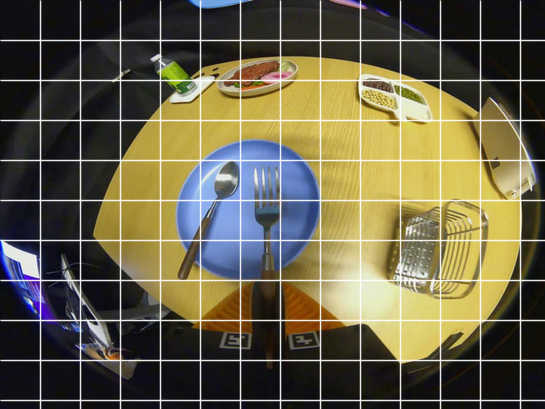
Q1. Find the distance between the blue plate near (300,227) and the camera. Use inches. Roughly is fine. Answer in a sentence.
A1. The distance between the lens and the blue plate near (300,227) is 9 in.

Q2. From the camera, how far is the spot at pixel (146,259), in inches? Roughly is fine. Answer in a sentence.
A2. In this image, the depth of the spot at pixel (146,259) is roughly 10 in.

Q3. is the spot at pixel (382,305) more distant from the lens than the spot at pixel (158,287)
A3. No.

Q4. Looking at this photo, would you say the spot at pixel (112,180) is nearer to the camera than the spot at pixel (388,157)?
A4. No.

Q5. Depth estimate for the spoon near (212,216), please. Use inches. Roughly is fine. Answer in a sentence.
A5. Measured from the camera, the spoon near (212,216) is 10 in away.

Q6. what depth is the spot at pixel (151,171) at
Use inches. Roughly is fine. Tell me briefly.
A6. The depth of the spot at pixel (151,171) is 13 in.

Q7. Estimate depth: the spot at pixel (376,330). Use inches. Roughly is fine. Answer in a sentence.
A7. Along the camera's viewing axis, the spot at pixel (376,330) is 6 in out.

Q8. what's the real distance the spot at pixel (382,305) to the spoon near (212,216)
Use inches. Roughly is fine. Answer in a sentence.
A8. The distance of the spot at pixel (382,305) from the spoon near (212,216) is about 10 in.

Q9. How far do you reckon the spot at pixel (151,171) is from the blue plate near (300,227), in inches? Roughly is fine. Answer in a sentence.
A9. Taking depth into account, the spot at pixel (151,171) and the blue plate near (300,227) are 13 in apart.

